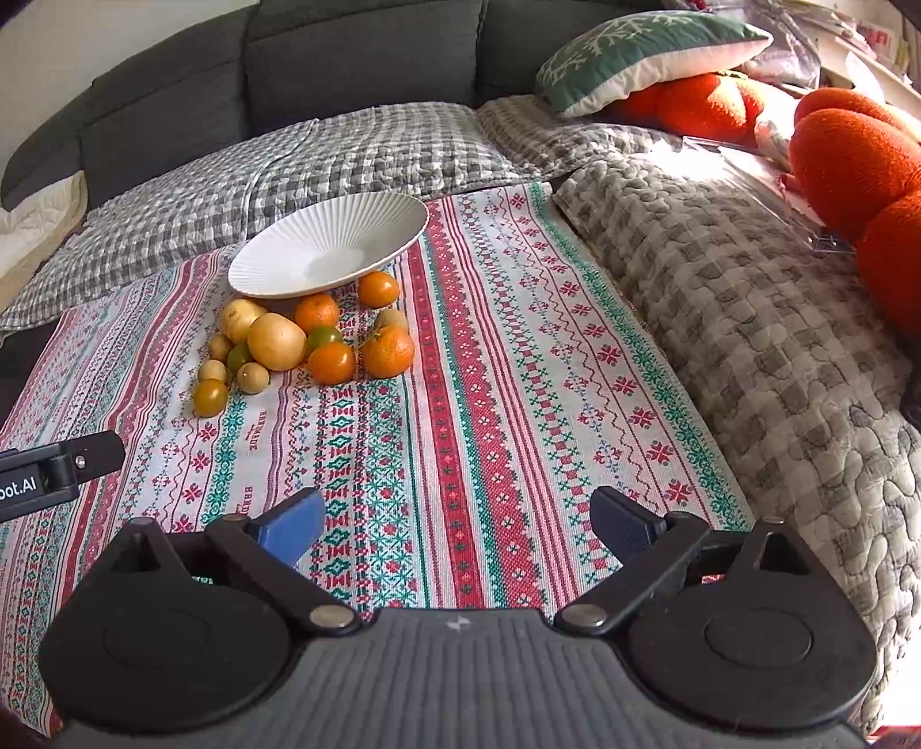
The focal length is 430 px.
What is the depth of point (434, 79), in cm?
76.2
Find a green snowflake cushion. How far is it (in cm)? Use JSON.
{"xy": [628, 53], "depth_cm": 41.2}
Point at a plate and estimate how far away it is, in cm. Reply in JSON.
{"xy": [337, 240], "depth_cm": 44.5}
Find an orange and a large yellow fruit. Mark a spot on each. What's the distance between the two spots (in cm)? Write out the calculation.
Orange: pixel (388, 352), depth ~ 29.1 cm
Large yellow fruit: pixel (276, 341), depth ~ 30.4 cm
Difference across the image ~ 9.0 cm
Depth difference = 30.4 - 29.1 = 1.3 cm
Straight-line distance = sqrt(difference across the image**2 + depth difference**2) = sqrt(9.0**2 + 1.3**2) = 9.1 cm
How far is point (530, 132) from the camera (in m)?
0.555
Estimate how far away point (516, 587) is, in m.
0.196
